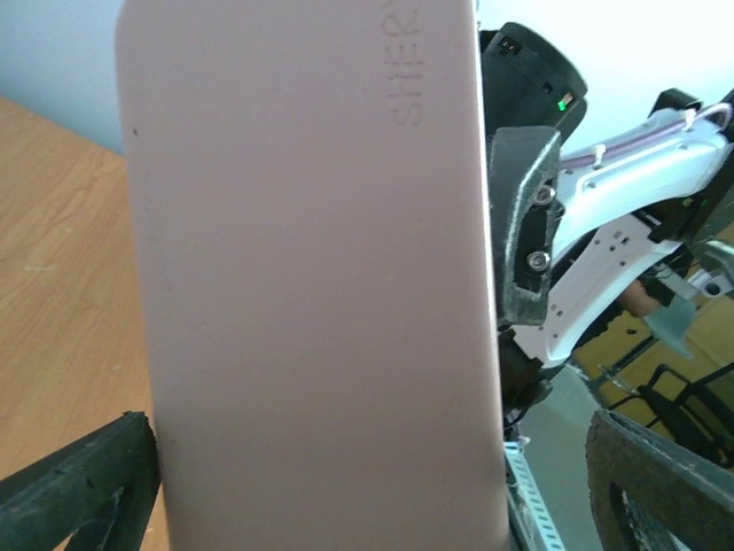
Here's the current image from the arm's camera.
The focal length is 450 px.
[request] Give the 3D distance separating the spot at 237,136 and the spot at 341,226. (in centimetres)
[reply] approx. 2.4 centimetres
[request] In this picture, how far from the camera is the spot at 334,518 (centimetres)?
[reply] approx. 8.5 centimetres
[request] What's the 3D distance the spot at 146,153 to the spot at 46,284 (centimetres)?
[reply] approx. 39.2 centimetres
[request] Please give distance of the spot at 334,518 from the spot at 344,240. (in centimetres)
[reply] approx. 5.2 centimetres
[request] quick check: the spot at 237,136 or the spot at 46,284 closer to cam?
[reply] the spot at 237,136
[request] In terms of distance from the camera, by what margin does the spot at 56,284 exceed the spot at 146,153 (centimetres)?
[reply] approx. 31.6 centimetres
[request] the camera and the spot at 344,240 more than 5 centimetres apart?
[reply] yes
[request] Along the viewing direction, how far away is the spot at 341,226 (centimetres)?
[reply] approx. 7.9 centimetres
